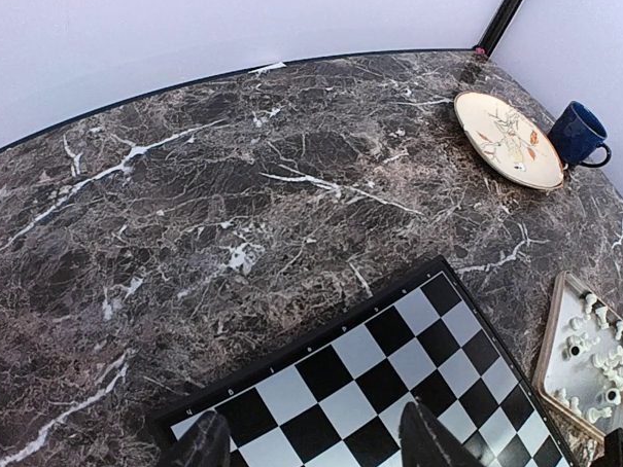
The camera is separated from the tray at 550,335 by thirty centimetres.
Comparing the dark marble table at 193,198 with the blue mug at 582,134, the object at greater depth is the blue mug.
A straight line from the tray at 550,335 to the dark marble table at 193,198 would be thirty-eight centimetres long.
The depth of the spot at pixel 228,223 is thirty centimetres.
